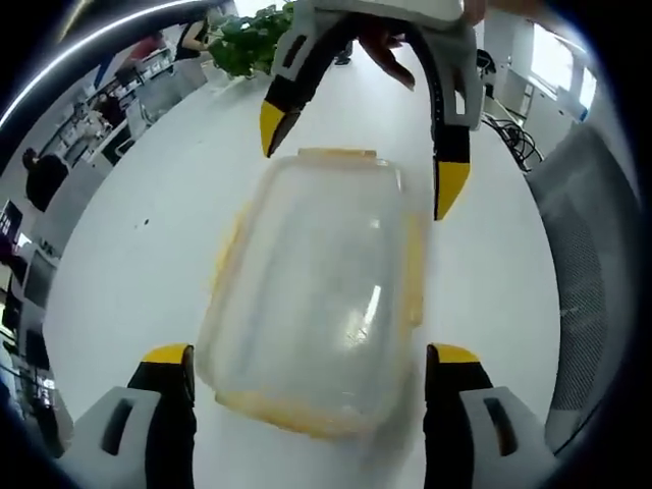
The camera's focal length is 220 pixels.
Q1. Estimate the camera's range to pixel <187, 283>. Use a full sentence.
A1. Pixel <187, 283> is at a depth of 0.205 metres.

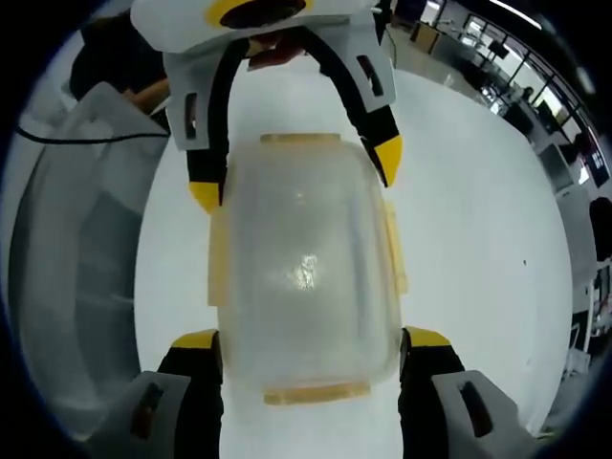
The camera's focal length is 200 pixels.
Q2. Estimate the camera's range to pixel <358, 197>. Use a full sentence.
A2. Pixel <358, 197> is at a depth of 0.162 metres.

